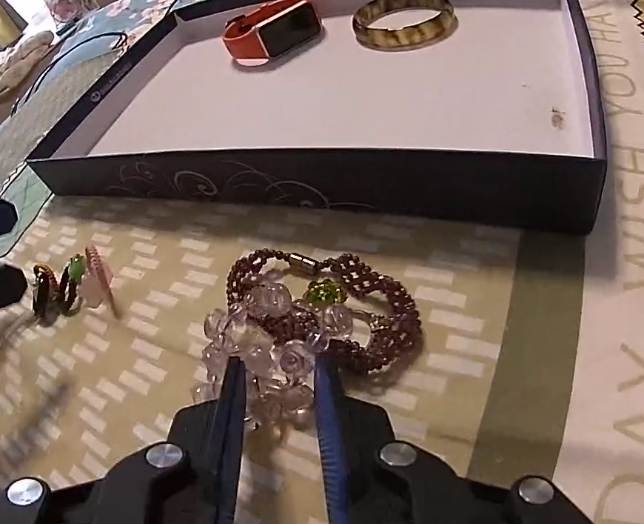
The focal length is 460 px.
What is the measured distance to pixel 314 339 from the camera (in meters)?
0.135

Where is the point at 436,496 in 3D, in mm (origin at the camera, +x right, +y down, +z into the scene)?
(20, 40, 69)

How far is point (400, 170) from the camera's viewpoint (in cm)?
14.1

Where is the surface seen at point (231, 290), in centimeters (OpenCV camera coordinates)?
(-3.3, 1.0, 16.1)

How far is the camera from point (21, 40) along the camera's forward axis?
1.823m

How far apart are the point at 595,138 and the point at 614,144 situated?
36 millimetres

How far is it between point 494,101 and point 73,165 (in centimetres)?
21.4

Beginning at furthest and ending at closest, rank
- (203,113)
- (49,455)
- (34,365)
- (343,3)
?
(343,3)
(203,113)
(34,365)
(49,455)

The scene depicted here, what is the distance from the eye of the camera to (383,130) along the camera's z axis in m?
0.192

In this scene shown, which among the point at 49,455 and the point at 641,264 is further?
the point at 49,455

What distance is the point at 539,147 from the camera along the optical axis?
15.9 centimetres

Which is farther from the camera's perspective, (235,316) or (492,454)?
(235,316)

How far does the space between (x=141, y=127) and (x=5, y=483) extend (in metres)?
0.224

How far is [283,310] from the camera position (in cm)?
14.6

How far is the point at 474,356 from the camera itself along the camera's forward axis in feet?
0.401

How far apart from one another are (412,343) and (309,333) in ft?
0.104

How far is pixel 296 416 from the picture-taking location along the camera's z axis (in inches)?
5.04

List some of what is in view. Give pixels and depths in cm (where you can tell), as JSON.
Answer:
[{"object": "patterned cloth", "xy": [523, 401], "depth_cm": 11.0}, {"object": "orange watch", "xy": [274, 32], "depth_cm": 25.1}, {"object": "purple bracelet", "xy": [378, 317]}, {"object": "brown-gold bangle", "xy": [404, 22]}, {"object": "clear bead bracelet", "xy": [267, 347]}]
